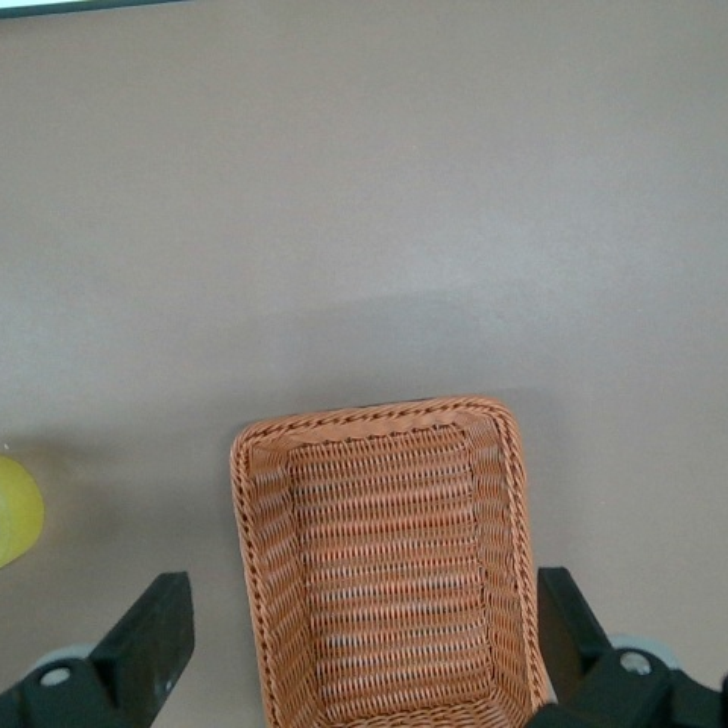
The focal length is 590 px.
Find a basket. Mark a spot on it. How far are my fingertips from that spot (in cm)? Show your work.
Where the fingertips would meet: pixel (365, 580), depth ~ 16.4 cm
Basket: pixel (381, 514), depth ~ 55.2 cm
Ahead = object depth - fingertip depth = 55.2 - 16.4 = 38.8 cm
Right of the fingertips ~ -1.0 cm
Down from the fingertips ~ 8.0 cm
Straight-line distance = sqrt(ahead**2 + right**2 + down**2) = sqrt(38.8**2 + (-1.0)**2 + 8.0**2) = 39.6 cm
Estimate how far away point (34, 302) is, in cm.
54.4
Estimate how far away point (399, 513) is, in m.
0.55
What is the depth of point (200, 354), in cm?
54.6
